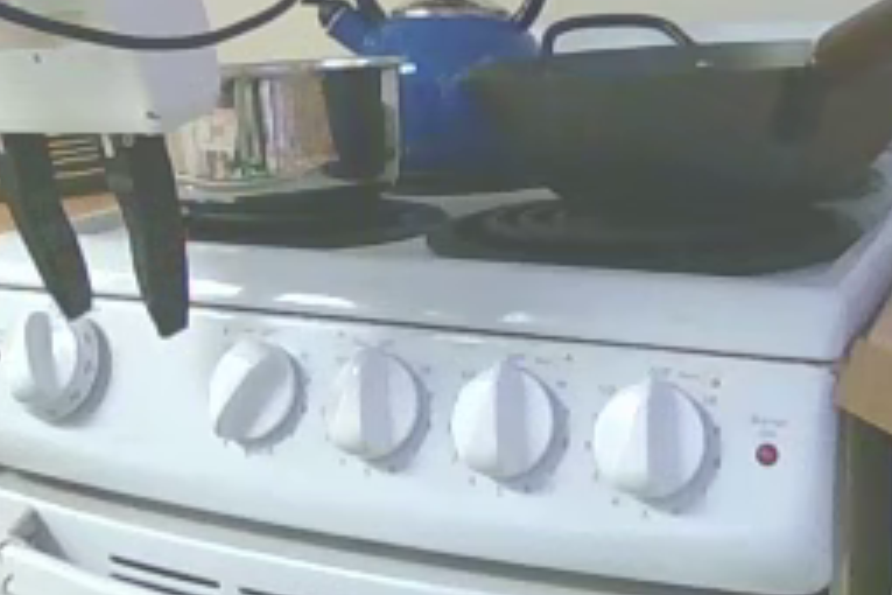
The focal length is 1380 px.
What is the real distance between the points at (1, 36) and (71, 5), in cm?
6.1
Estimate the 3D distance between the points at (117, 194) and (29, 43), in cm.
7.5
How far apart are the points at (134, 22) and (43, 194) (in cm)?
15.3
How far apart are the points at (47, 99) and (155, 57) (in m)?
0.080
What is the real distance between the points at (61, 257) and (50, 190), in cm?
3.3
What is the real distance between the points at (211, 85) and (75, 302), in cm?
16.7
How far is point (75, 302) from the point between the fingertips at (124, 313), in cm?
3.2
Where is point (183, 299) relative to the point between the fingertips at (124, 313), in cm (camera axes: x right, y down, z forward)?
3.2, -0.9, -2.4
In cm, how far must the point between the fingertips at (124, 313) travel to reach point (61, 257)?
4.3
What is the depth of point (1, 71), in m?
0.620
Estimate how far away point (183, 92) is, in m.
0.557
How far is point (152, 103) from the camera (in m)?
0.552
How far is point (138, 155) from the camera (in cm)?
59.7
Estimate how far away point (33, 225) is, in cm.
66.2
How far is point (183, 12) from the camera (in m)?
0.560
